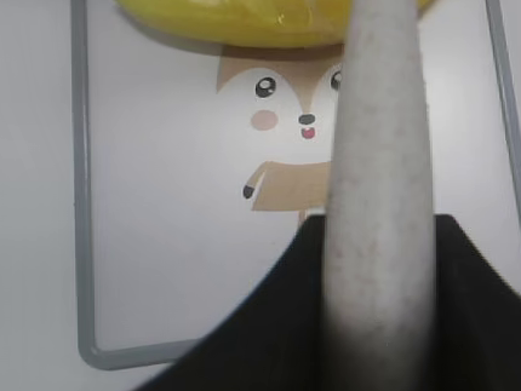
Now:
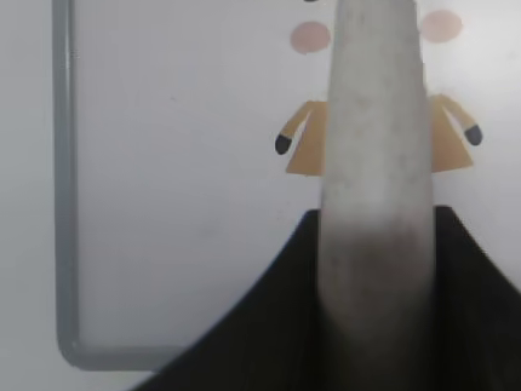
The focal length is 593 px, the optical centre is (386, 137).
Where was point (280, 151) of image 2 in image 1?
[246, 196]
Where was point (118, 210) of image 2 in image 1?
[126, 246]
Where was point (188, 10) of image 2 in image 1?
[177, 105]
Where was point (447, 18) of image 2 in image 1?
hidden
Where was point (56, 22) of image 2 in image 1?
[73, 116]
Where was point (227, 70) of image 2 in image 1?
[206, 144]
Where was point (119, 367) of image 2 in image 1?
[129, 361]
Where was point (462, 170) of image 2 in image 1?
hidden
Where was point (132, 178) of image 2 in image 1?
[137, 223]
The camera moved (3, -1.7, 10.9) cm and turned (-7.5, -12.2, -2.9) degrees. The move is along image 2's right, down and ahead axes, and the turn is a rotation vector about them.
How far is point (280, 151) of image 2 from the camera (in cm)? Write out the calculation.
Same point in image 1: (246, 196)
Lens distortion: small
Without the rotation = (246, 196) rotated by (7.5, 12.2, 2.9) degrees = (374, 114)
Shift in x = 374 − 280 = 94 px
Pixels from centre = 374 − 386 = -12 px
Depth = (focal length × move right − pixels from centre × move ahead) / shift = (593 × 3 − (-12) × 10.9) / 94 = (1779 − (-130.8)) / 94 = 1909.8 / 94 = 20.3 cm
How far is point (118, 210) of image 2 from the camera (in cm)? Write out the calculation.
Same point in image 1: (126, 246)
Lens distortion: small
Without the rotation = (126, 246) rotated by (7.5, 12.2, 2.9) degrees = (265, 153)
Shift in x = 265 − 118 = 147 px
Pixels from centre = 265 − 386 = -121 px
Depth = (focal length × move right − pixels from centre × move ahead) / shift = (593 × 3 − (-121) × 10.9) / 147 = (1779 − (-1318.9)) / 147 = 3097.9 / 147 = 21.1 cm
